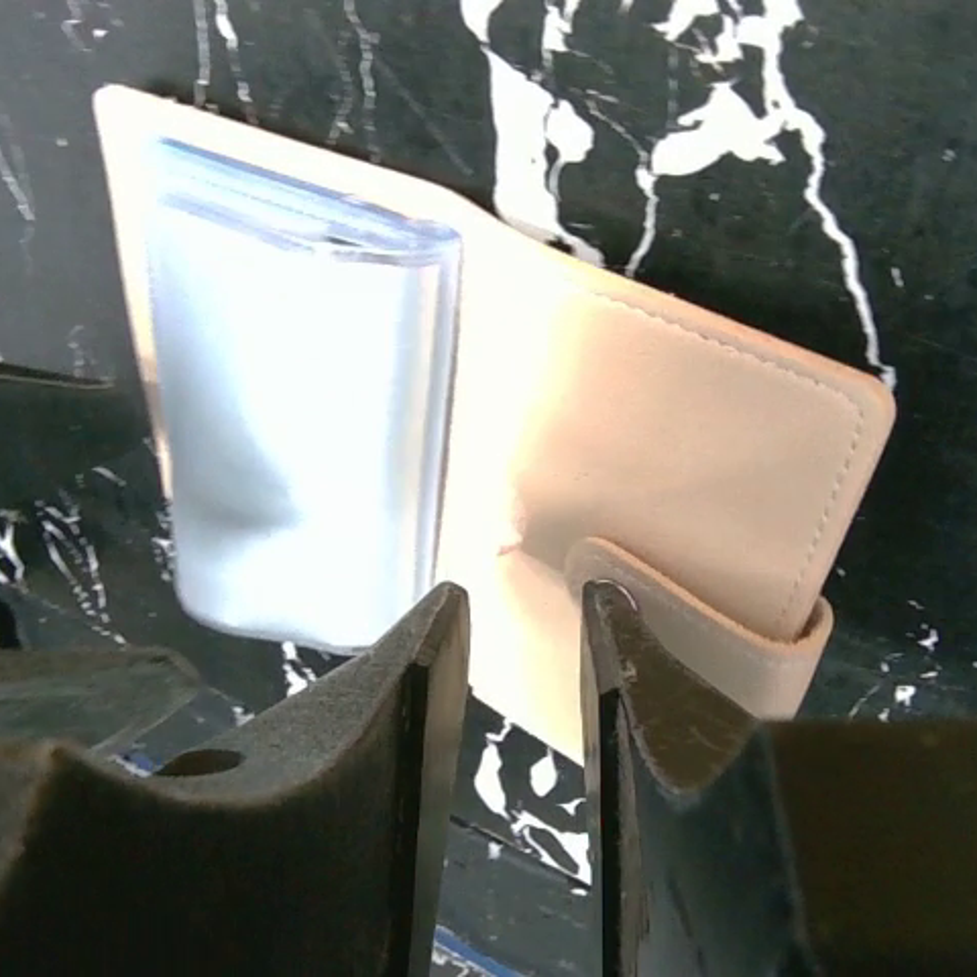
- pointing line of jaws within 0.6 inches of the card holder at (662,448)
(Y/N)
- N
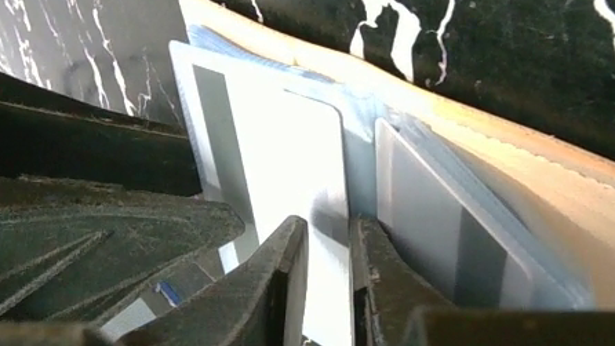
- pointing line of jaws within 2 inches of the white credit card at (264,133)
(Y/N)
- Y
